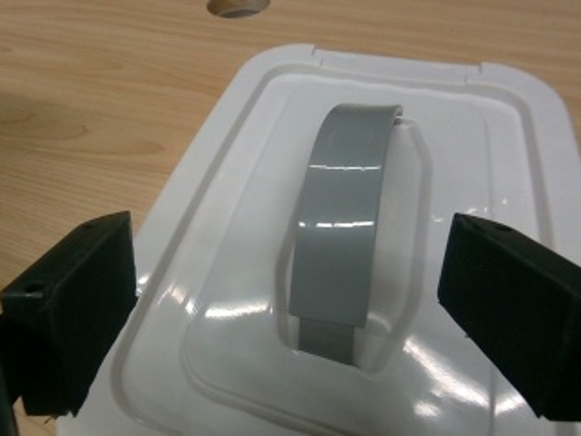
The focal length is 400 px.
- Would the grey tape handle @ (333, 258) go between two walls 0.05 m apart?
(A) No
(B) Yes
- (B)
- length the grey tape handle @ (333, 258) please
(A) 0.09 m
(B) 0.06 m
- (A)
